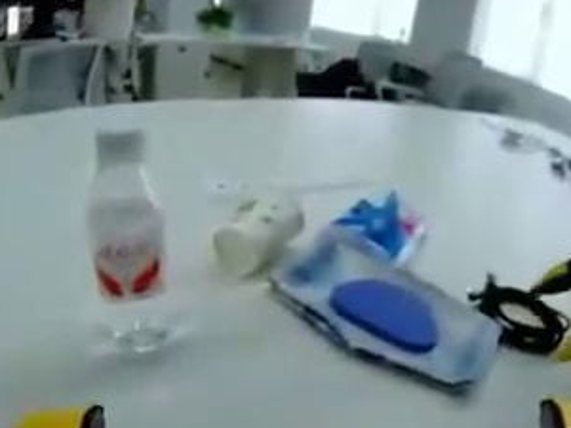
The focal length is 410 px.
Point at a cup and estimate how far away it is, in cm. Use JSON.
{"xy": [265, 223], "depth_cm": 39.9}
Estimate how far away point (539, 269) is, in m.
0.505
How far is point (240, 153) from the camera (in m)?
0.714
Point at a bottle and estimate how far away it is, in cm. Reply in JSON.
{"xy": [122, 210], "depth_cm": 23.5}
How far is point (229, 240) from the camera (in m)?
0.388
